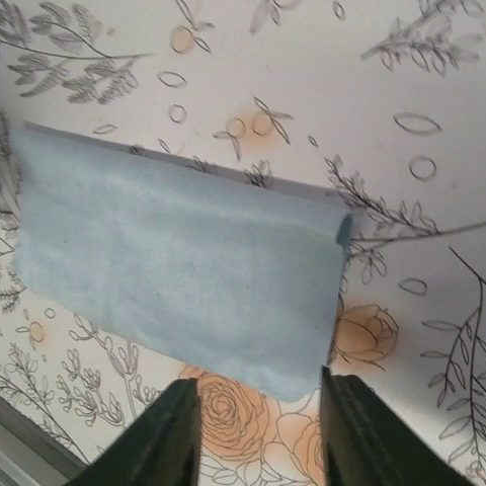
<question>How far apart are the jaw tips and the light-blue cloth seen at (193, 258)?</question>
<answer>roughly 2.4 inches</answer>
